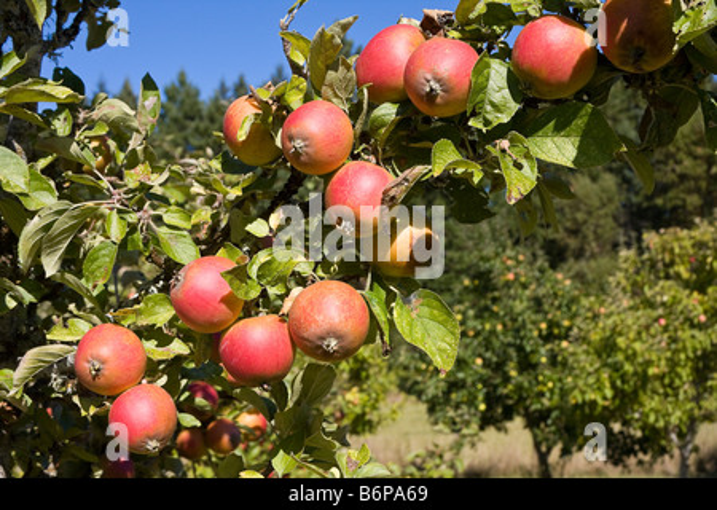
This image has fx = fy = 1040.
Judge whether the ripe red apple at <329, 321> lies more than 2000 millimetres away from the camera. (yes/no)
No
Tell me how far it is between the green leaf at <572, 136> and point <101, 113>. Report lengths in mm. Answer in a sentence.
From the green leaf at <572, 136> to point <101, 113> it is 568 millimetres.
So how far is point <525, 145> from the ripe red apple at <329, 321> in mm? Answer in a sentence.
A string stretched from point <525, 145> to the ripe red apple at <329, 321> would measure 213 millimetres.
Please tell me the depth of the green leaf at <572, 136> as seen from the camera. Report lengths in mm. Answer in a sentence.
The distance between the camera and the green leaf at <572, 136> comes out to 848 millimetres.
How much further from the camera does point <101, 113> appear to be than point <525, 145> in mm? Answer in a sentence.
In this image, point <101, 113> is behind point <525, 145> by roughly 327 millimetres.
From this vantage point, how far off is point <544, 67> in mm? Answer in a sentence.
From the lens, point <544, 67> is about 835 millimetres away.
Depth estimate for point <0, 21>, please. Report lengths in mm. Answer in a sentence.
In camera coordinates, point <0, 21> has a depth of 1193 millimetres.
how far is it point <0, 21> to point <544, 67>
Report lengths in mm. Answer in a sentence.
The distance separating point <0, 21> and point <544, 67> is roughly 674 millimetres.
